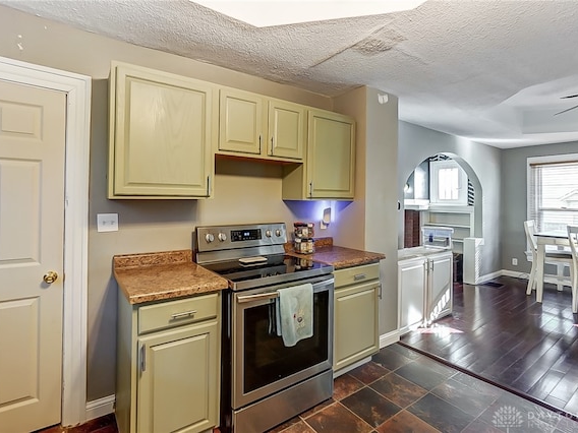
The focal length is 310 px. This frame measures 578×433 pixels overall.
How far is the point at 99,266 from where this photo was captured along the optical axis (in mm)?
1902

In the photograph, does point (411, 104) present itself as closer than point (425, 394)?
No

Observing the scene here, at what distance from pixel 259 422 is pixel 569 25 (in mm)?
2959

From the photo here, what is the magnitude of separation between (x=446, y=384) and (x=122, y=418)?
7.16 feet

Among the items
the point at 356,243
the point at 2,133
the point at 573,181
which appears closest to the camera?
the point at 2,133

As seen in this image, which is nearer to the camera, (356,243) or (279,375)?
(279,375)

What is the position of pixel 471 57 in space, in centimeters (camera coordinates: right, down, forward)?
(131, -115, 226)

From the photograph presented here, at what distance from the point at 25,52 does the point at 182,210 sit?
1.24 m

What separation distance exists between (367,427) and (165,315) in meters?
1.38

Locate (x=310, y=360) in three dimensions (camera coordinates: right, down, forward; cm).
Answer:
(14, 96, 207)

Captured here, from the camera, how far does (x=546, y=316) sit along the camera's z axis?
3.70 m

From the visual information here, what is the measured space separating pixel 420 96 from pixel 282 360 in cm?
271

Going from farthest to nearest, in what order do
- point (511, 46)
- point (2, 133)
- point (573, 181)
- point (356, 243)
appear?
point (573, 181)
point (356, 243)
point (511, 46)
point (2, 133)

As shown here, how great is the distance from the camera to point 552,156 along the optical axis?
5213mm

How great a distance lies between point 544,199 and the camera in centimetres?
532

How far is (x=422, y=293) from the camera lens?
3354 mm

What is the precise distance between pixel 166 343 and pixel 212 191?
0.95m

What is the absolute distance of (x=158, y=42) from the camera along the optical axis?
198 centimetres

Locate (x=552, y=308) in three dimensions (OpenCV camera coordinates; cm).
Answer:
(331, 116, 399)

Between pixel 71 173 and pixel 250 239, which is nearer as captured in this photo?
pixel 71 173

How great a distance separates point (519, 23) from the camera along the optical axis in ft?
6.00

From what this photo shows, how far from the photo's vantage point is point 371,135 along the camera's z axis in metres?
2.81

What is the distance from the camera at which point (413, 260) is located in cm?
322
